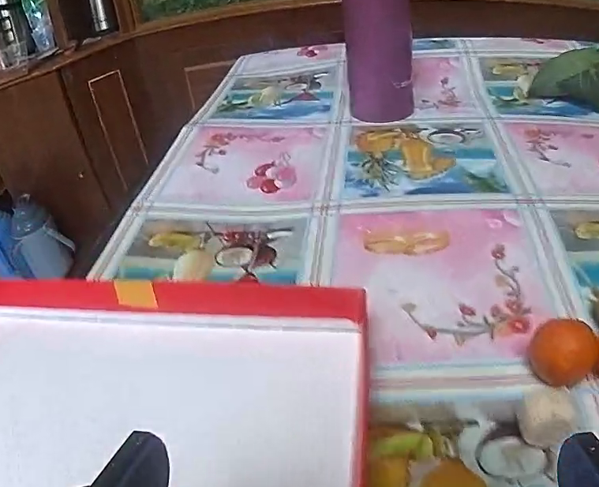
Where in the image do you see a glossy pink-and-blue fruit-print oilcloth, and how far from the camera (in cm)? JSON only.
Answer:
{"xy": [432, 174], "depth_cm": 36.6}

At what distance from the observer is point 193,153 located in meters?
0.434

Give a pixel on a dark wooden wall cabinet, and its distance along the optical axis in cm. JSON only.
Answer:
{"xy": [53, 118], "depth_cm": 134.1}

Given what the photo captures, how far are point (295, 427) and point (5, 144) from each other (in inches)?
64.42

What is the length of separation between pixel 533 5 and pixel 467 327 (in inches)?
47.30

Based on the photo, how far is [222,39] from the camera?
4.240 feet

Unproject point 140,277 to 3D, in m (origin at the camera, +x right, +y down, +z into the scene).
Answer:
(-0.105, 0.020, 0.309)

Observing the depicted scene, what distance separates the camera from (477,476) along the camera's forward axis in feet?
0.581

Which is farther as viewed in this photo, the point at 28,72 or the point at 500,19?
the point at 28,72

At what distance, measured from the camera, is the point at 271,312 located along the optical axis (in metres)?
0.249

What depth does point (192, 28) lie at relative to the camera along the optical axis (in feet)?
4.193

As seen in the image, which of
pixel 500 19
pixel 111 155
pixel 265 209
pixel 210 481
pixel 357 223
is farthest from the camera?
pixel 111 155

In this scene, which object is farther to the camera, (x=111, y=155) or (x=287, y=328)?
(x=111, y=155)

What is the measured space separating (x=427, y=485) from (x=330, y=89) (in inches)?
17.70

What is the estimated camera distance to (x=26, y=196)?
1.438 metres

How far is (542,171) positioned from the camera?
1.152 ft

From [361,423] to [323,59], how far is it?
0.512 metres

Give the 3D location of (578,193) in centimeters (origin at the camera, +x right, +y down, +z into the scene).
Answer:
(20.7, -4.2, 32.3)

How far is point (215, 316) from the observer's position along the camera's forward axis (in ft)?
0.843
